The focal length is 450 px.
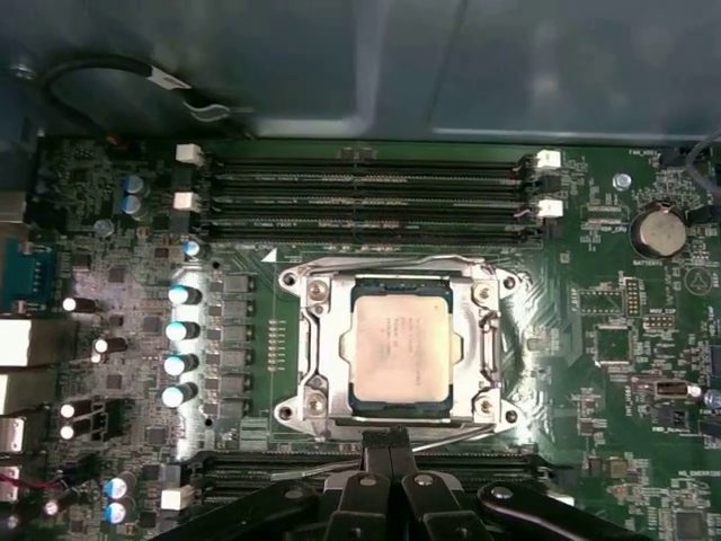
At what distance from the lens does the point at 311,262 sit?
19.2 cm

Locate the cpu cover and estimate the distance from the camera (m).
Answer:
(321, 339), 0.184 m

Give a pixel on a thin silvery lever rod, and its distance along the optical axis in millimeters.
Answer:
(456, 437), 183 millimeters

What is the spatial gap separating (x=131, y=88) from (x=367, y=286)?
4.53 inches

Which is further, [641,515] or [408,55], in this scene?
[641,515]

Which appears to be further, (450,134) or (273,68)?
(450,134)

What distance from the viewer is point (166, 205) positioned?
0.194 meters

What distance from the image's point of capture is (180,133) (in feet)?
0.642

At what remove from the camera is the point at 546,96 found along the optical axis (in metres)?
0.163

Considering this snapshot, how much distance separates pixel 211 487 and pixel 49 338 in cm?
8.6

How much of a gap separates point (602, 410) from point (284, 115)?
182mm

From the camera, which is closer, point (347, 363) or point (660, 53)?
point (660, 53)

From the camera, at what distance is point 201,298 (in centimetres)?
19.0

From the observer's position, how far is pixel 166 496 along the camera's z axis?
16.4cm

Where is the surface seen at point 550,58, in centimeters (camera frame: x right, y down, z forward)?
(6.0, -6.8, 13.9)

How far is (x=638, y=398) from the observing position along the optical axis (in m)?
0.188

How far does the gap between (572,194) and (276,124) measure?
13.4cm

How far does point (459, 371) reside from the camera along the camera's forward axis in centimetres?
18.1

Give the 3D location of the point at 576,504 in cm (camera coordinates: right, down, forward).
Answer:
(9.0, 9.5, 18.3)
